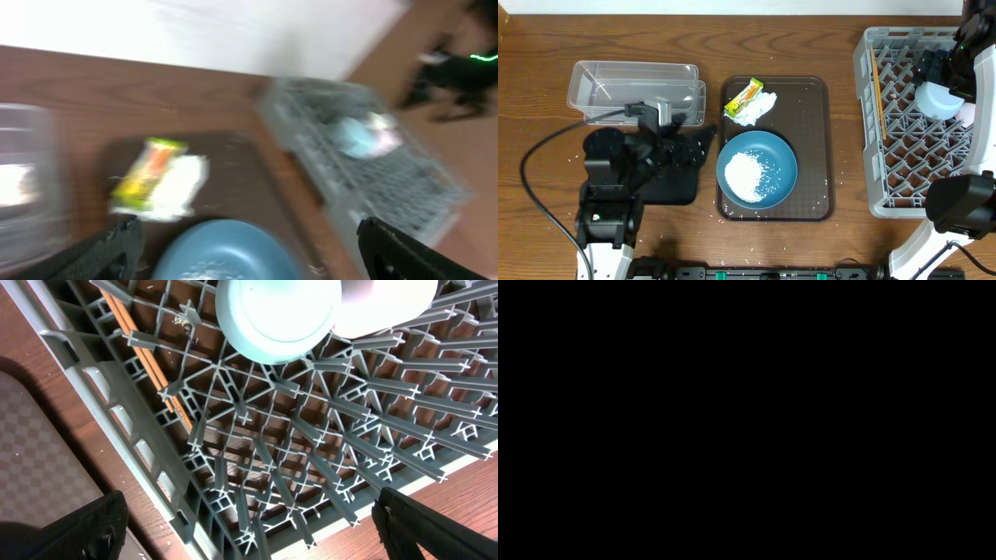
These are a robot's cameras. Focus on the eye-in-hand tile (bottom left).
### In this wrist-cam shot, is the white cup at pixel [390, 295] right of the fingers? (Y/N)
Y

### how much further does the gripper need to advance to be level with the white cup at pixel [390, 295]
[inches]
6.1 in

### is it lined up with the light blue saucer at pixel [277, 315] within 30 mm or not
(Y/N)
N

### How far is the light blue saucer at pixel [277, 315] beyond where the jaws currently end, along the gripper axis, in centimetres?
15.5 cm

